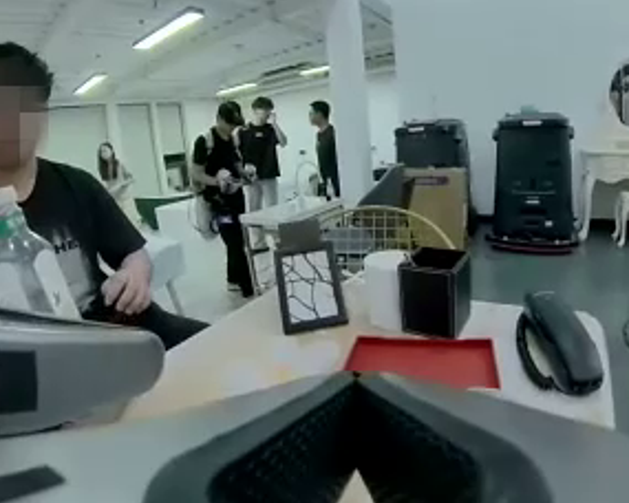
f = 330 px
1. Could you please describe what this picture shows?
A dark gripper points towards a table holding a red tray, a black square container, a white cylinder, a patterned frame and a black telephone handset, with several people in the room beyond.
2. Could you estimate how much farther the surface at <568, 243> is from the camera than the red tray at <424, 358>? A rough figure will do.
approx. 1.6 metres
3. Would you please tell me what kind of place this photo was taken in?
It was taken in a large indoor room with white walls and ceiling lights.
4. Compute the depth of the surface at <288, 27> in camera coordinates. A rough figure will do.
approx. 3.5 metres
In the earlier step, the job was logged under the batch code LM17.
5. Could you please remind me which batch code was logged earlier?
The batch code logged earlier was LM17.
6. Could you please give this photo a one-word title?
Workspace
